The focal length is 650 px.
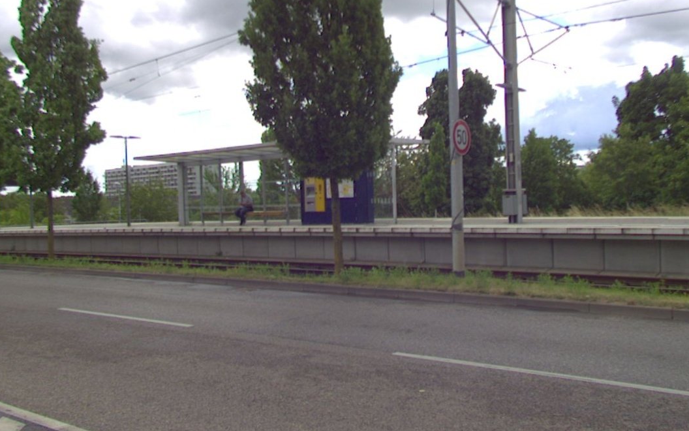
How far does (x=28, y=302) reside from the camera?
11.5 metres

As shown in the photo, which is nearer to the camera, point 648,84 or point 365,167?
point 365,167

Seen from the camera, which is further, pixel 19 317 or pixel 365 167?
pixel 365 167

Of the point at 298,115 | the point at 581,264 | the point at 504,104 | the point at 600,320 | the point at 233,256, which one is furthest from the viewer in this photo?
the point at 233,256

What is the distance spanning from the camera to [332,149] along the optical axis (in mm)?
12229

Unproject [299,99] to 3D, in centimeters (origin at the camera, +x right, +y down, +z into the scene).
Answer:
(-100, -248, 1426)

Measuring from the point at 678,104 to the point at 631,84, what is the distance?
240 inches

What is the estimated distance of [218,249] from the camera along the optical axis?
2318 cm

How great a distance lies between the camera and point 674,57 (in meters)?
38.6

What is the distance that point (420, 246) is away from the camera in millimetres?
18196

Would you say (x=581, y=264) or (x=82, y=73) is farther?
(x=82, y=73)

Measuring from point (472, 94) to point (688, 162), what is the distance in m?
15.7

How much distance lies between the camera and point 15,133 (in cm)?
1924

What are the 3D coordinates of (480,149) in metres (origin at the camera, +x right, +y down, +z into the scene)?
(9.40, -4.41, 45.17)

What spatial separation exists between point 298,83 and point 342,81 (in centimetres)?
218

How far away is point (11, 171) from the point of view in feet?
63.8

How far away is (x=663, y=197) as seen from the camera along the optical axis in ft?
114

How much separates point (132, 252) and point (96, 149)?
7315 millimetres

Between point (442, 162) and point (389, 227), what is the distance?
17.3 metres

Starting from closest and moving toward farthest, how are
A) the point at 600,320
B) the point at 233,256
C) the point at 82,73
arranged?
the point at 600,320
the point at 82,73
the point at 233,256

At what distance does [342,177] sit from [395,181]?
867 cm

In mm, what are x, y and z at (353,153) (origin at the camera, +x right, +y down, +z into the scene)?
(168, -1152, 12468)

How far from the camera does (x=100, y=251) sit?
27.8 m
